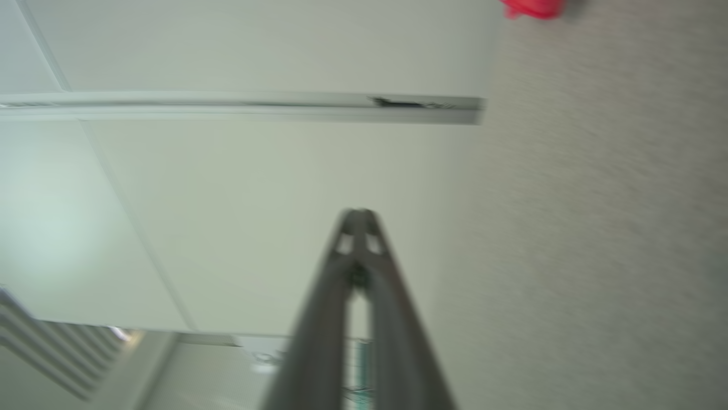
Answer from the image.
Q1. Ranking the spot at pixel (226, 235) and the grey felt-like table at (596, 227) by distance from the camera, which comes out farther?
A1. spot at pixel (226, 235)

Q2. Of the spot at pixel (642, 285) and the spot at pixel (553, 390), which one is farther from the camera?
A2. spot at pixel (553, 390)

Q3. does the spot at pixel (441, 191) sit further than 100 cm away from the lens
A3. No

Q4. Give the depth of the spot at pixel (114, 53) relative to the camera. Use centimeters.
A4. 61.7

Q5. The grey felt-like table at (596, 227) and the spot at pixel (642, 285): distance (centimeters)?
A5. 4.0

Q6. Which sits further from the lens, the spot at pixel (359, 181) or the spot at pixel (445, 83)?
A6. spot at pixel (359, 181)

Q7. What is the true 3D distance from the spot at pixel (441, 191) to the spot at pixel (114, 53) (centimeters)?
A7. 87.2

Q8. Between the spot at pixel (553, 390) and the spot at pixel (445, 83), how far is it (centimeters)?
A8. 59.6

